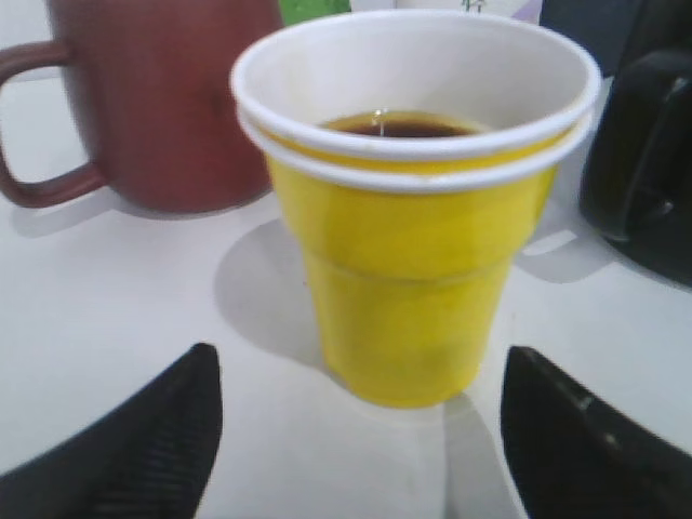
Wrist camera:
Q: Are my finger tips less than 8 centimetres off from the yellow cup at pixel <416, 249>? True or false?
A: true
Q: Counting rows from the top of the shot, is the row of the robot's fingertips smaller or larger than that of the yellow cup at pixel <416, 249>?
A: larger
